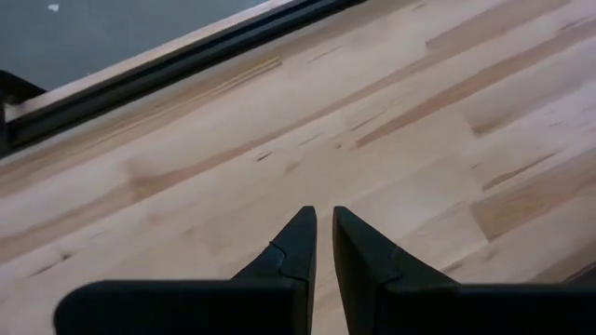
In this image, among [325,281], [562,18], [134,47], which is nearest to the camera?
[325,281]

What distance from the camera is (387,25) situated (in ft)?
1.04

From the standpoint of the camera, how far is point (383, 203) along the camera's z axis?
0.932ft

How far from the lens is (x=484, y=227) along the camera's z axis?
28.2 centimetres

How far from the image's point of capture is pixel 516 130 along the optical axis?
0.985 ft

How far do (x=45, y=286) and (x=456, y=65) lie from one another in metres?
0.45

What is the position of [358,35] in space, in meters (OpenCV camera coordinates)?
(0.062, -0.141, 0.315)

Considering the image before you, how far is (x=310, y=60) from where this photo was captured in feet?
1.01

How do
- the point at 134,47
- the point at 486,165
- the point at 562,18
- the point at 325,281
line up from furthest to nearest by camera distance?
the point at 134,47 → the point at 562,18 → the point at 486,165 → the point at 325,281

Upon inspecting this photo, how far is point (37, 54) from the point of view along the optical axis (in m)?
1.21

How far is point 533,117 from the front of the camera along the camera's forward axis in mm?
303

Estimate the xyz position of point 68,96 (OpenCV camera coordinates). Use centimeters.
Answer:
(-21.7, -7.0, 28.0)

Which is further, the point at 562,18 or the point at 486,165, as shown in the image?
the point at 562,18

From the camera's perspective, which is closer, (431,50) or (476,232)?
(476,232)

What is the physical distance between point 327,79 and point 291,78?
37 mm

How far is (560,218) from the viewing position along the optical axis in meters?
0.28

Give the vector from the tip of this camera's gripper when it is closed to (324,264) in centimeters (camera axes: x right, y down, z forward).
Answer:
(1.2, 6.6, 16.3)

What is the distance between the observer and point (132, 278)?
0.879 ft

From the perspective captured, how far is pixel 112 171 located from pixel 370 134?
0.820ft

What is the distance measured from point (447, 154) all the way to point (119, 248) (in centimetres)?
32.1

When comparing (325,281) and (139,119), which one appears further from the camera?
(139,119)

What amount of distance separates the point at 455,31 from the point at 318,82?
16.0 cm

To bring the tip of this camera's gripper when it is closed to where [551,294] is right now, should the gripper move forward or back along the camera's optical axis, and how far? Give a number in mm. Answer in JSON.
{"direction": "back", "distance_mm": 75}

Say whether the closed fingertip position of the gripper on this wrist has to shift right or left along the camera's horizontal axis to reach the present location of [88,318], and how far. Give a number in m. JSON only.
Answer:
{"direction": "left", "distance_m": 0.035}

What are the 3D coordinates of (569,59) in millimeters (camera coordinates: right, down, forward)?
(285, -118, 316)

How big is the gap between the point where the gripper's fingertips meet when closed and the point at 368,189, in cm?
18.5

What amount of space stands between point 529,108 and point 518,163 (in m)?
0.06
